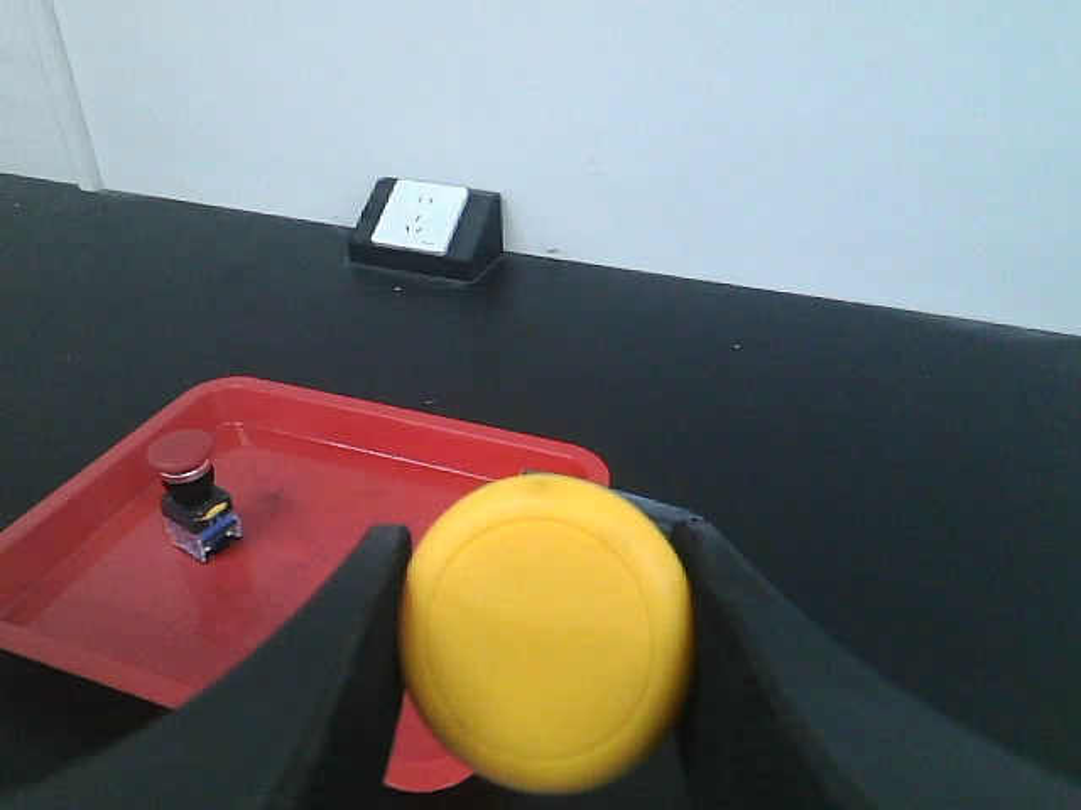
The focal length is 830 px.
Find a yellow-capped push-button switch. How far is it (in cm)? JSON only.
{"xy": [546, 611], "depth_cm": 10.1}
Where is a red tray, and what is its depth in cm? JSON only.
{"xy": [110, 606], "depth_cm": 49.1}
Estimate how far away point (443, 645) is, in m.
0.101
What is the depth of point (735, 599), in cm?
9.4
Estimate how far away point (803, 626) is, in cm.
8.9
